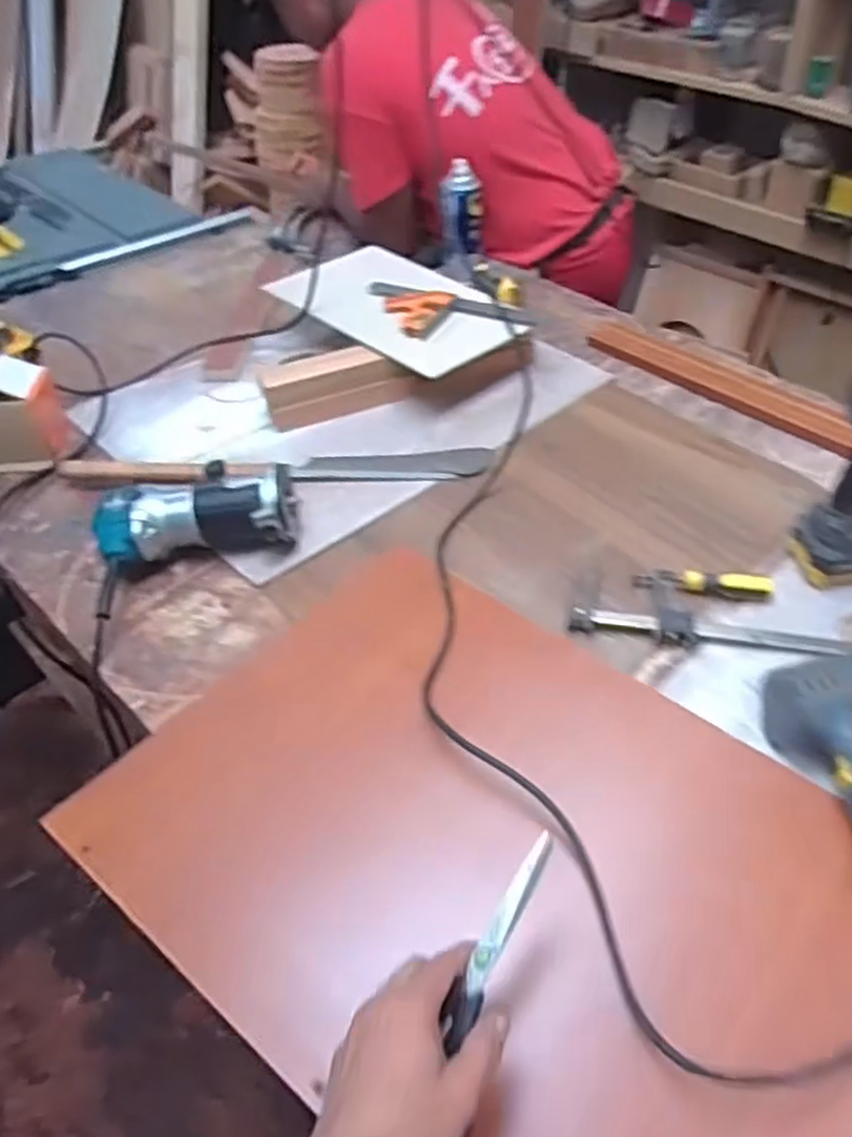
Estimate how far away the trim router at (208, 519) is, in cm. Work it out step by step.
Edge pixels: (92, 534), (297, 504)
True size ≈ 22.6 cm
Size in pixels = sqrt((297 - 92)^2 + (534 - 504)^2) = 207 px
Focal length ≈ 760 px
Depth = focal length * true size / size in pixels = 760 * 22.6 / 207 = 83.0 cm
